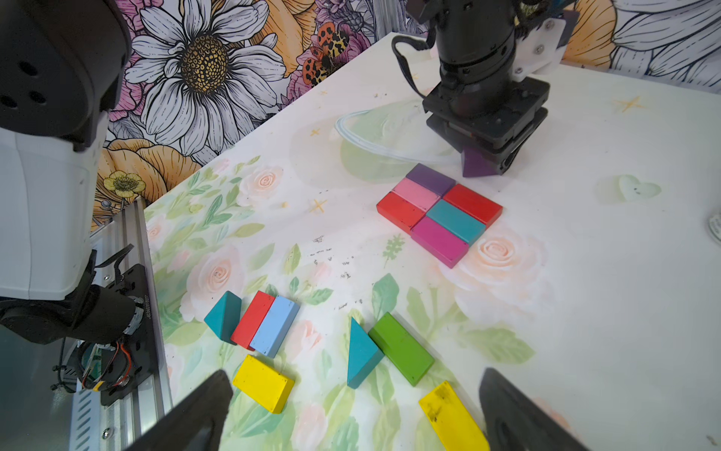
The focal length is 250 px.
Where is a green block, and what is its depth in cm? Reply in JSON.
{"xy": [401, 348], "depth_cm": 23.6}
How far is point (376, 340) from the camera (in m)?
0.246
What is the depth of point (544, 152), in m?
0.319
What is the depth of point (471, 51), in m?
0.205
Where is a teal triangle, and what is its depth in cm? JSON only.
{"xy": [362, 355], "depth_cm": 22.9}
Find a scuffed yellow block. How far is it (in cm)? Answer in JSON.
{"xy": [453, 422], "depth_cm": 19.7}
